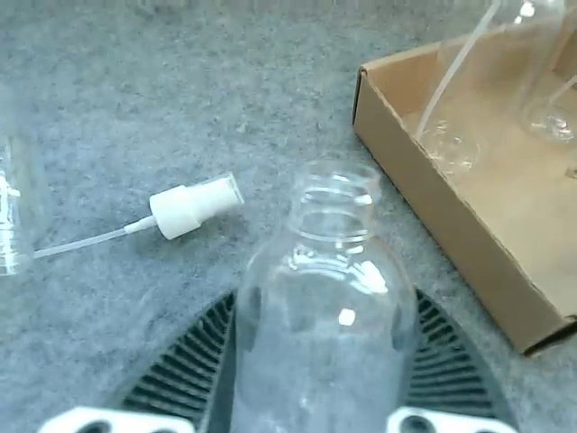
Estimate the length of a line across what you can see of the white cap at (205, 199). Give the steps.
True size ≈ 4.1 cm
Edge pixels: (155, 220), (237, 186)
Size in the image = √((237 − 155)² + (220 − 186)²) = 89 px
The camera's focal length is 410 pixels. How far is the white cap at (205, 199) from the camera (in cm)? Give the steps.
Depth = focal length × true size / size in the image = 410 × 4.1 / 89 = 18.9 cm
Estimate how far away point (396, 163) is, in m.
0.206
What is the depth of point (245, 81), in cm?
27.5
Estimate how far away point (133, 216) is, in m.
0.210
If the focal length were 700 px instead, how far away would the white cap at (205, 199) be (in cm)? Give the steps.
Depth = focal length × true size / size in the image = 700 × 4.1 / 89 = 32.2 cm
